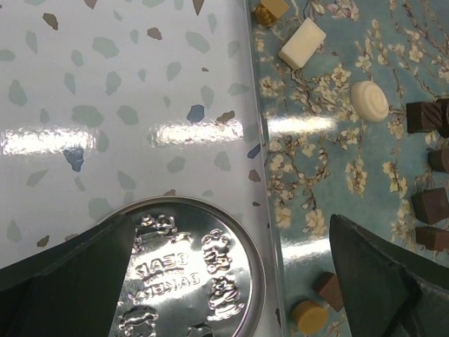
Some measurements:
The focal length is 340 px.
Q: Gripper aimed at the round silver tin at <192, 300>, within 50 mm?
A: no
Q: how far do the fingers have to go forward to get to the tray at <413, 23>
In millimetres, please.
A: 223 mm
Q: What's the horizontal offset of the brown chocolate at <431, 205> from the tool tip in this view? In millimetres, please.
A: right by 164 mm
Q: How far must the jaws travel forward to reach the level of the cream block at <307, 38>? In millimetres, please.
A: 164 mm
Q: Is the robot's tool lined up with the cream block at <307, 38>, allowing 26 mm of error?
A: no
Q: What's the approach distance from the fingertips to the round silver tin at <192, 300>? In millimetres, please.
A: 9 mm
